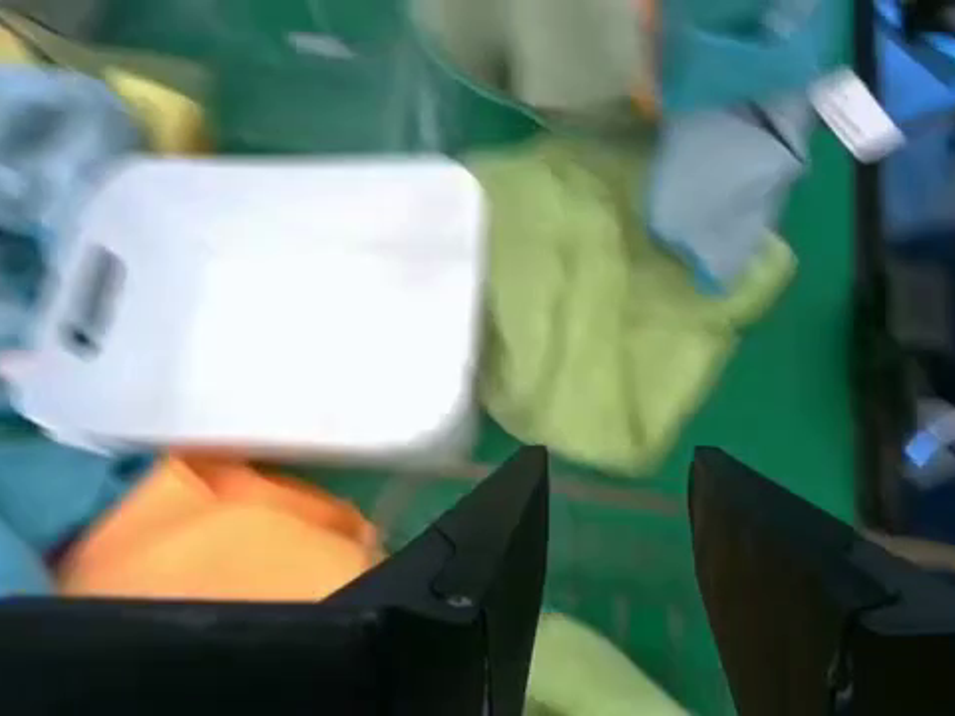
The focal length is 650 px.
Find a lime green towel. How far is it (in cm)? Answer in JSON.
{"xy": [611, 341], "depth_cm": 32.0}
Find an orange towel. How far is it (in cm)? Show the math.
Pixel: (223, 530)
Opposite edges: (95, 526), (374, 533)
Span in pixels = sqrt((374 - 95)^2 + (533 - 526)^2) = 279 px
Real span: about 12.7 cm
Depth = focal length * real span / span in pixels = 650 * 12.7 / 279 = 29.6 cm
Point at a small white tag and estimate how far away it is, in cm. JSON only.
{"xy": [860, 122], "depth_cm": 38.5}
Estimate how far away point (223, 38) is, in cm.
44.7
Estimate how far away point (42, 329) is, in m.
0.29
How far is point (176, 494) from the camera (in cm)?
29.6
